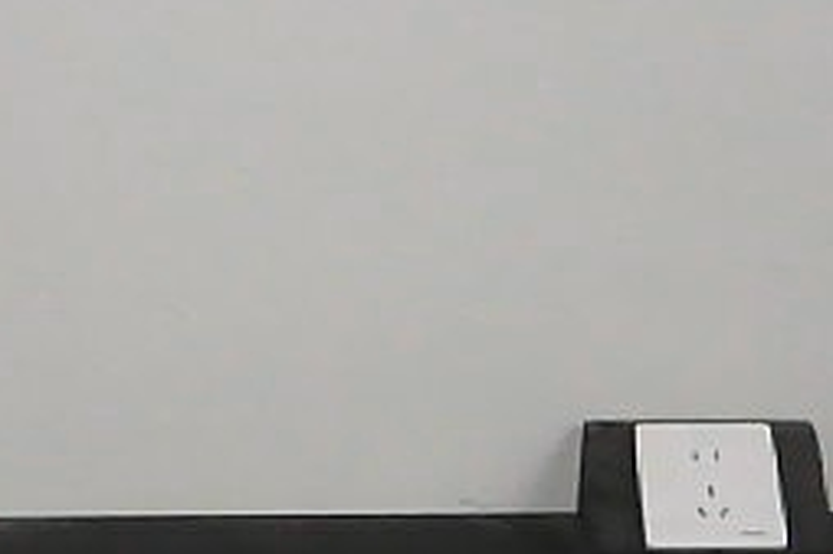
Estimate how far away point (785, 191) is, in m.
0.962
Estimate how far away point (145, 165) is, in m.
0.948
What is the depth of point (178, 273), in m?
0.982
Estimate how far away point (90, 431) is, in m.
1.021
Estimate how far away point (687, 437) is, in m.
1.001
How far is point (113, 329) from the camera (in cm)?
99.5
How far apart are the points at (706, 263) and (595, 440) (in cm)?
13.2
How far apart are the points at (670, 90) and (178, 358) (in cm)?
34.0
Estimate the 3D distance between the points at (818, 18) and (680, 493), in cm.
28.9
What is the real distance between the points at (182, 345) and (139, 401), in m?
0.047
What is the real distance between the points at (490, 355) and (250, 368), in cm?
15.0
